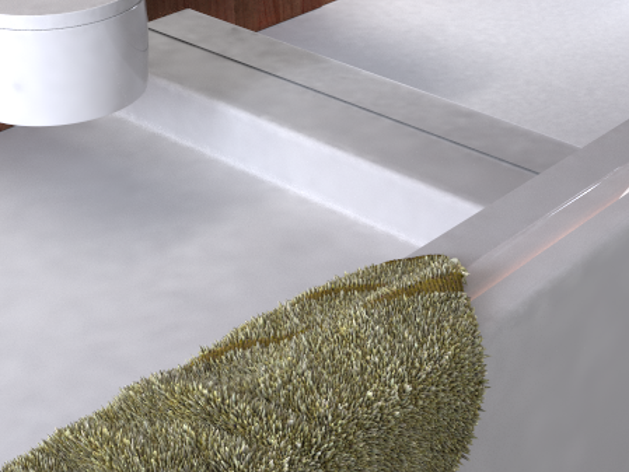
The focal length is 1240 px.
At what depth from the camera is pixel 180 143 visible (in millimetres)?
2655

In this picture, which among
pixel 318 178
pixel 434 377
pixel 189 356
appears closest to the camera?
pixel 434 377

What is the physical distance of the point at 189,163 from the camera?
258 cm

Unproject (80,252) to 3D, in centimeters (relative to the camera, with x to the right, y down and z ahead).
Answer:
(-42, 3, 229)

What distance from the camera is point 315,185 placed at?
7.91 feet

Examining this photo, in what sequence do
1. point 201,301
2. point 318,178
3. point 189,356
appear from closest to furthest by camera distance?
point 189,356, point 201,301, point 318,178

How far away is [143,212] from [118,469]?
4.70ft

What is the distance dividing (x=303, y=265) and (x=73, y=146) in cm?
69

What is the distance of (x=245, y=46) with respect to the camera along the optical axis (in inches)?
104

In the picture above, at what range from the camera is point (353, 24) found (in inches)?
94.4

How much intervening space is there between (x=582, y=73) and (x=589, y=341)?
82 centimetres

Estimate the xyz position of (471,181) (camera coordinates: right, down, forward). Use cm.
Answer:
(28, -10, 221)

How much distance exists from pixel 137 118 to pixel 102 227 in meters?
0.45

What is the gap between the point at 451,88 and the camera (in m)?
2.28

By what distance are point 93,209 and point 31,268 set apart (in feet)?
0.72

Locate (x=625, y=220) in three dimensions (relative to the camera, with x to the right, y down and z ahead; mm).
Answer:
(347, -18, 1366)

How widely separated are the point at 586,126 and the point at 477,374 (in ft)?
3.46

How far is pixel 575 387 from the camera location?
1.36m

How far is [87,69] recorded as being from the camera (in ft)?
7.05

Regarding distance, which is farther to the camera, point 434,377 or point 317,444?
point 434,377

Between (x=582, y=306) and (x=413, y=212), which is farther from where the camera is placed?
(x=413, y=212)

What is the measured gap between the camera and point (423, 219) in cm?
224
